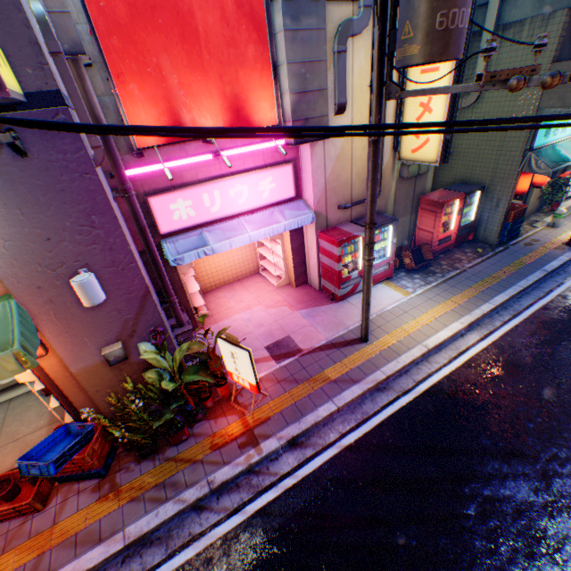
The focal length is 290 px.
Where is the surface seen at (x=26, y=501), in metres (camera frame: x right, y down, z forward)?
(-4.27, 3.56, 4.70)

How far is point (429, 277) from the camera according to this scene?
948cm

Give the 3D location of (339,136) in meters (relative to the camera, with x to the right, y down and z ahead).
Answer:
(0.48, -1.33, 2.54)

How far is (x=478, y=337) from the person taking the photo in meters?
7.30

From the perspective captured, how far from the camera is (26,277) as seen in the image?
3904mm

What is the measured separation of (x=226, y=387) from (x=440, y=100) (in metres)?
8.31

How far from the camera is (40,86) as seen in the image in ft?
10.6

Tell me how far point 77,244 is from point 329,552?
5781 millimetres

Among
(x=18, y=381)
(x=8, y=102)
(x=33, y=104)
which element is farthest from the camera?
(x=18, y=381)

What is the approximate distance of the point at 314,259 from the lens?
901 centimetres

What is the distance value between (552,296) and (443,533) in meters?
7.53

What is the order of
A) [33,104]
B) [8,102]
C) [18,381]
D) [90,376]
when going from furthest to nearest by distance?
[18,381] → [90,376] → [33,104] → [8,102]

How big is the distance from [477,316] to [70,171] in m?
9.16

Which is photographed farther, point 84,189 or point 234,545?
point 234,545

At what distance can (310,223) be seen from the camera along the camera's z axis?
8016 millimetres

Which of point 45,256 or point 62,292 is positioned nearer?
point 45,256

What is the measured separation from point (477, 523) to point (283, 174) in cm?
787

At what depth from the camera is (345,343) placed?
24.2 feet

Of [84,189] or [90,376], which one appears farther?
[90,376]

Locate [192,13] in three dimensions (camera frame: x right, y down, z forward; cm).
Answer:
(-157, -457, 480)

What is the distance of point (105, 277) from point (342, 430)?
510cm

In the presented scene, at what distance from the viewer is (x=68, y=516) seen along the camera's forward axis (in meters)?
4.81

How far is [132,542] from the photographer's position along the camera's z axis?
4.46 m
